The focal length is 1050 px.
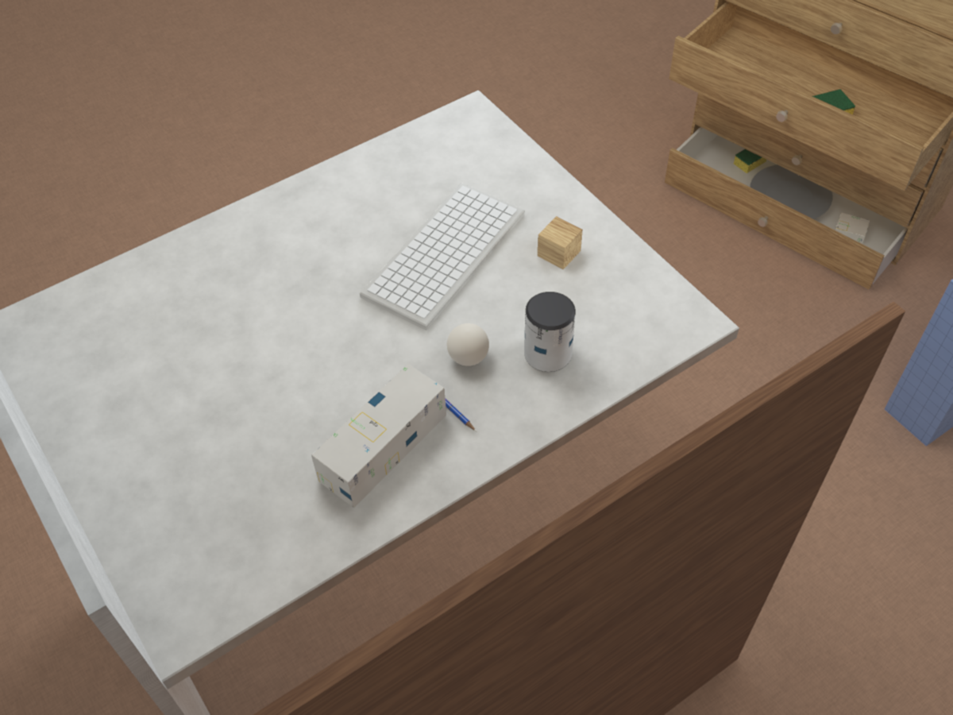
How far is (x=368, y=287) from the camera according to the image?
1.691 m

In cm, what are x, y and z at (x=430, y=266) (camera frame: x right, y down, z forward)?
(-7.6, -14.9, 171.3)

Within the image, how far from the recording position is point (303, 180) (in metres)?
1.866

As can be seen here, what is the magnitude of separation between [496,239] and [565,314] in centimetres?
27.8

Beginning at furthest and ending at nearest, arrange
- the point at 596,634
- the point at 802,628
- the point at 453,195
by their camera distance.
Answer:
the point at 802,628 → the point at 453,195 → the point at 596,634

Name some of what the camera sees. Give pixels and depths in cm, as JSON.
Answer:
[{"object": "cube", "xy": [559, 242], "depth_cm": 169.2}, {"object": "ball", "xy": [468, 344], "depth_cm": 156.2}]

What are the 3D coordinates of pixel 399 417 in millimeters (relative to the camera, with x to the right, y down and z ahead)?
(-109, 84, 1469)

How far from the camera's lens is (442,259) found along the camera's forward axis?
5.650ft

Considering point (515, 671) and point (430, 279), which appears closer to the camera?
point (515, 671)

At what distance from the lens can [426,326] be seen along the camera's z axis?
164.4cm

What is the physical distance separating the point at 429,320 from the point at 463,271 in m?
0.113

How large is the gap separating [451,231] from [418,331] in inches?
8.17

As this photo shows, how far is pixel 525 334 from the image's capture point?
157.1 centimetres

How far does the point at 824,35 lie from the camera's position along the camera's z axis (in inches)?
103.37

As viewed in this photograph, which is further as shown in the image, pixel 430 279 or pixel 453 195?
pixel 453 195

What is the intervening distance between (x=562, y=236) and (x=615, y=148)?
5.457 ft

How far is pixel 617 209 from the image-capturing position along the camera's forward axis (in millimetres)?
3110

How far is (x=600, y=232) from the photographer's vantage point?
177.6 cm
